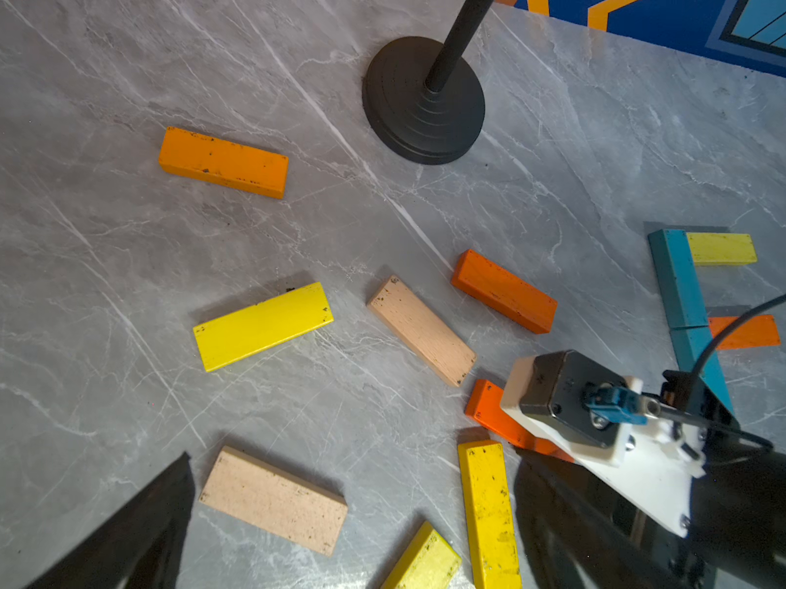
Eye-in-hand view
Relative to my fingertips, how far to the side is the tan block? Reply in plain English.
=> For the tan block: 5.2 centimeters to the left.
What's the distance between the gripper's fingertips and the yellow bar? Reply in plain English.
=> About 44.8 centimeters.
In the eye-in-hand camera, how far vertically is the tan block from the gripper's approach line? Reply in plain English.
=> Jog 11.5 centimeters down.
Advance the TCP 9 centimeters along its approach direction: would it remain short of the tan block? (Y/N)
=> N
